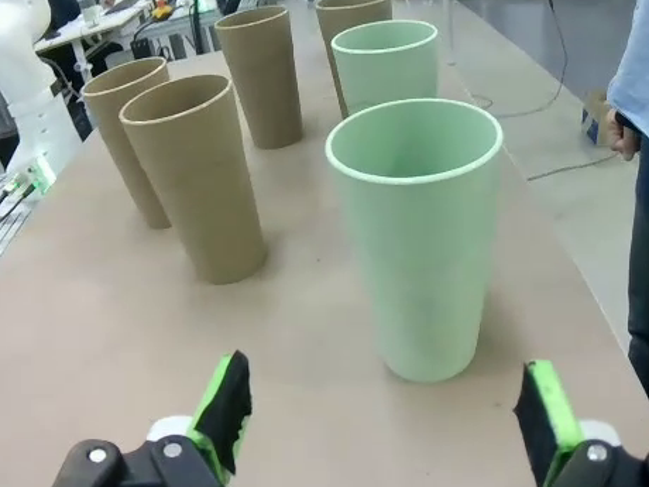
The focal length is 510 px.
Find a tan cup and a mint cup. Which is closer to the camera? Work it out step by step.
Tan cup: pixel (182, 126), depth ~ 32.5 cm
Mint cup: pixel (416, 163), depth ~ 29.4 cm
Comparison: 29.4 < 32.5
Closer to the camera: mint cup
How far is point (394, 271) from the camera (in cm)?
25.1
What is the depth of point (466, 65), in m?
3.223
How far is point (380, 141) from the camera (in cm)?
28.5
